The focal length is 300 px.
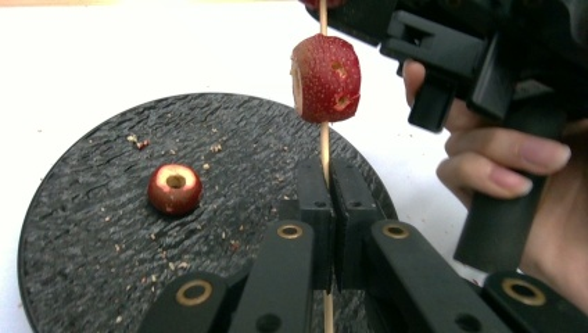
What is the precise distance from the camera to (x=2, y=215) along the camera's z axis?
161 millimetres

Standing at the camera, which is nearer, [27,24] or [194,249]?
[194,249]

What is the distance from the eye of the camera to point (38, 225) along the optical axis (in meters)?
0.142

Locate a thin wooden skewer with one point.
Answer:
(323, 149)

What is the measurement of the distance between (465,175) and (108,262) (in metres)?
0.170

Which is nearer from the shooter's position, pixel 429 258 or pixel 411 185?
pixel 429 258

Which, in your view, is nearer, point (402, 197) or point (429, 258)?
point (429, 258)

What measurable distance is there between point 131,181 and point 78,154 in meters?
0.032

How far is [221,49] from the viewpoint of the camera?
0.328 metres

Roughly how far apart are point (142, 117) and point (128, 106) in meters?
0.042

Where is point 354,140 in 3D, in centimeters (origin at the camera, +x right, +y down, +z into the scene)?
(5.7, -2.4, 28.5)

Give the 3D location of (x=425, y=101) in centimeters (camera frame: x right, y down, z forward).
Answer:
(6.5, -3.2, 14.9)

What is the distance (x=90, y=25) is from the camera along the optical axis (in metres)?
0.293

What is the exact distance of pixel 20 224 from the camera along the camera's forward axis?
0.161 metres

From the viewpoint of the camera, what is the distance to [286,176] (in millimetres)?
220

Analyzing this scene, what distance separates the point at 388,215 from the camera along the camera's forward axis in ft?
0.668

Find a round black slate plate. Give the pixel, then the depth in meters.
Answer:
(83, 264), 0.141 meters

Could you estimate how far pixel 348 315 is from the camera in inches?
6.21

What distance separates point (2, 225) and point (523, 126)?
258mm
